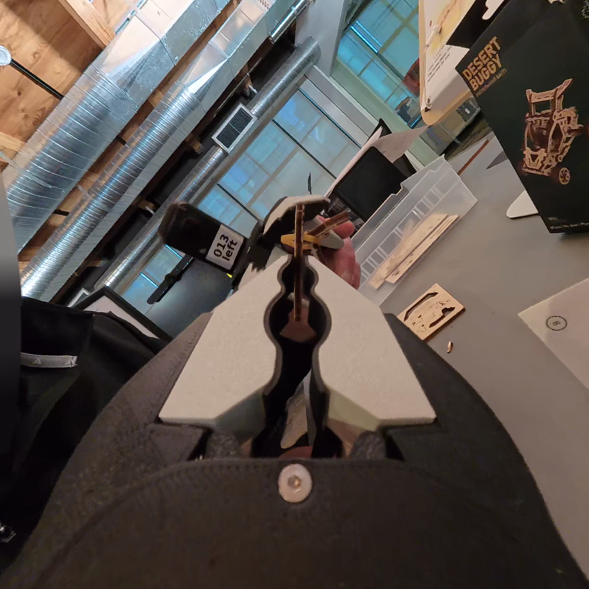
| the dark kit box located at column 567, row 110/the punched wooden sheet located at column 434, row 309 farther from lens | The punched wooden sheet |
| pixel column 405, row 120/the white sheet located at column 585, row 343 farther from lens | Pixel column 405, row 120 |
| pixel column 464, row 300/pixel column 195, row 161 farther from lens | Pixel column 195, row 161 |
| pixel column 1, row 28/pixel column 431, row 282 farther from lens | Pixel column 1, row 28 |
